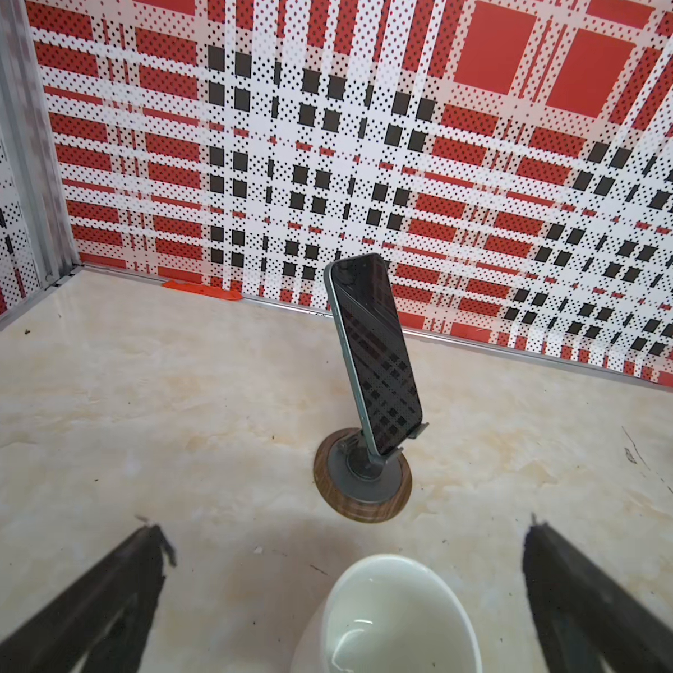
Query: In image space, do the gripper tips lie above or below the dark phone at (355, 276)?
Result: below
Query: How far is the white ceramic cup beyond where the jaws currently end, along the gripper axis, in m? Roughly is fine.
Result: 0.07 m
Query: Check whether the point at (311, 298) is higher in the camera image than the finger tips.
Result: yep
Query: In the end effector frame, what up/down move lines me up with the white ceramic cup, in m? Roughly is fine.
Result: down: 0.17 m
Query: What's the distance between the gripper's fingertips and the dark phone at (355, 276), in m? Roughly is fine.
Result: 0.22 m
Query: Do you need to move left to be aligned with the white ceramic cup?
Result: nope
